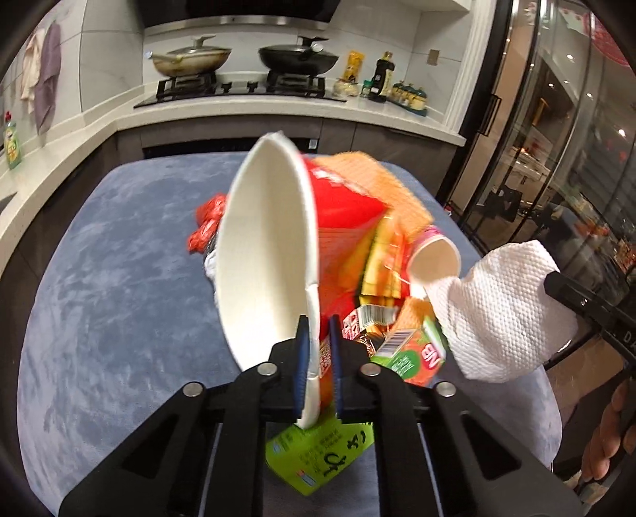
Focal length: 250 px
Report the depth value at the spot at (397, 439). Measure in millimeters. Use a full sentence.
The spot at (397, 439) has a depth from the camera of 47 millimeters.
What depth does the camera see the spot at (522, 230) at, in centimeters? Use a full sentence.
The camera sees the spot at (522, 230) at a depth of 68.2 centimeters.
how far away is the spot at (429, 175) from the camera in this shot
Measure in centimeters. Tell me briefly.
The spot at (429, 175) sits 96.3 centimeters from the camera.
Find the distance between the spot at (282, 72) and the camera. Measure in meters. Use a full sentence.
The camera is separated from the spot at (282, 72) by 0.735 meters.
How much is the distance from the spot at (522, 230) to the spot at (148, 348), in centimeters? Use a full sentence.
The vector from the spot at (522, 230) to the spot at (148, 348) has a length of 106.9 centimeters.
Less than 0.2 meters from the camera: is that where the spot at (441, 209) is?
nope
